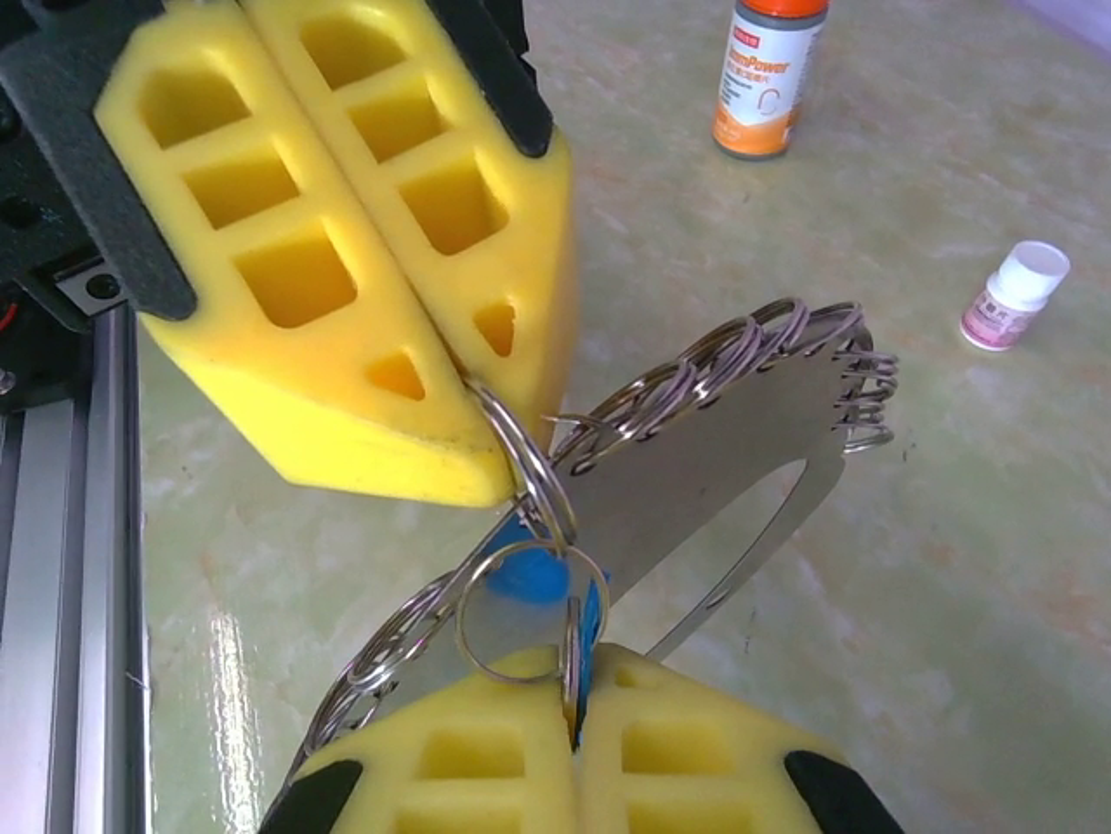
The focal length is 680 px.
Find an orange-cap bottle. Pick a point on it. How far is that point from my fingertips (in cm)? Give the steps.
Where the fingertips would meet: at (573, 683), depth ≈ 9.3 cm
Orange-cap bottle: at (769, 79), depth ≈ 39.6 cm
Forward = object depth − fingertip depth = 39.6 − 9.3 = 30.3 cm
Right of the fingertips ≈ 12.2 cm
Down from the fingertips ≈ -23.6 cm
Distance = √(forward² + right² + down²) = √(30.3² + 12.2² + (-23.6)²) = 40.3 cm
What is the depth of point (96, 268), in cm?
12.2
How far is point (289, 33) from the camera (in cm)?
7.7
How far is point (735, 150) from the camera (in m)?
0.439
